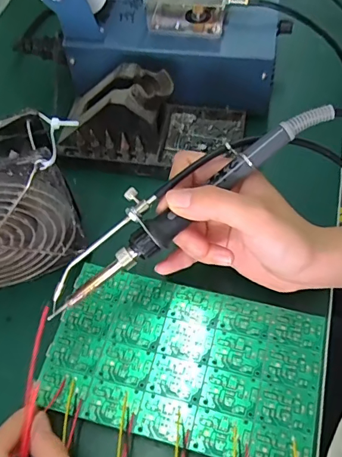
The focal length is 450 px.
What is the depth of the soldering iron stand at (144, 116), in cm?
37.7
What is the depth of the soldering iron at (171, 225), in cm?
27.8
